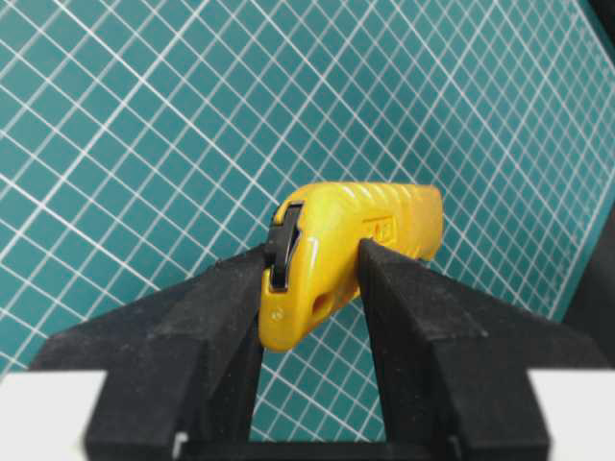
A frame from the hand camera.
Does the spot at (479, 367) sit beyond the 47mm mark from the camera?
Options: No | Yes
Yes
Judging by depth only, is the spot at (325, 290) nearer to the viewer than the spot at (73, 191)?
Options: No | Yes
Yes
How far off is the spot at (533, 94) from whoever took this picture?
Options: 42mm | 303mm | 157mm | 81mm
303mm
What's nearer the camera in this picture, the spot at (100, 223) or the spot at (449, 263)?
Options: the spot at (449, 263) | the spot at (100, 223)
the spot at (100, 223)
